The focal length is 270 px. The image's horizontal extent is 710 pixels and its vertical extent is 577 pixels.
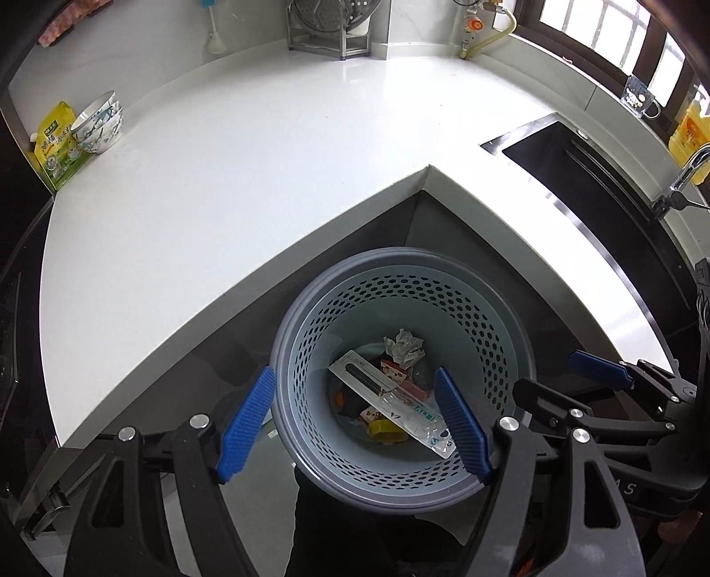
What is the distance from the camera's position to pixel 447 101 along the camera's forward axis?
1.082 ft

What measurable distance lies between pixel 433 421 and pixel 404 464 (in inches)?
2.76

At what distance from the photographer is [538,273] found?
0.717ft

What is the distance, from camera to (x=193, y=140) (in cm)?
27.5

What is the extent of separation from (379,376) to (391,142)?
0.326 m

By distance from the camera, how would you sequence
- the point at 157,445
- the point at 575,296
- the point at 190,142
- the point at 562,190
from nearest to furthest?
1. the point at 157,445
2. the point at 575,296
3. the point at 190,142
4. the point at 562,190

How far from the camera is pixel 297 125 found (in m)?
0.276

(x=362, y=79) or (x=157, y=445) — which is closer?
(x=157, y=445)

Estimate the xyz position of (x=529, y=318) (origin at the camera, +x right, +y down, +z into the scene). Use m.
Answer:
(0.205, 0.025, 0.272)

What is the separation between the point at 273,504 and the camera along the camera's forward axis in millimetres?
719

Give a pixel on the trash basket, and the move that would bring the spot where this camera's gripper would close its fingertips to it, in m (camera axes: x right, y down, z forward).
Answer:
(402, 488), offset (0.048, 0.157, 0.089)

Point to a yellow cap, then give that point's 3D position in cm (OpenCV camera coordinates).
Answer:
(385,429), at (5.0, 22.0, 41.1)

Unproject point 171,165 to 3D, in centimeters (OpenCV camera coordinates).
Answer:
(-22.8, -16.4, 25.2)

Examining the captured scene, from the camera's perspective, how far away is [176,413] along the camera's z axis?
0.274 m

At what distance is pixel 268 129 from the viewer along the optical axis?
0.275m

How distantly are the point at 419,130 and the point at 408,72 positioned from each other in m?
0.259

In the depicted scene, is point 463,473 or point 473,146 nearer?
point 463,473

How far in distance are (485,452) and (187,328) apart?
7.91 inches

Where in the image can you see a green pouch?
(56, 149)

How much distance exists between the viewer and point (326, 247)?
0.238 m

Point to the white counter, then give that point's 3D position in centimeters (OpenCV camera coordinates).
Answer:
(231,187), at (-12.0, -10.7, 22.9)
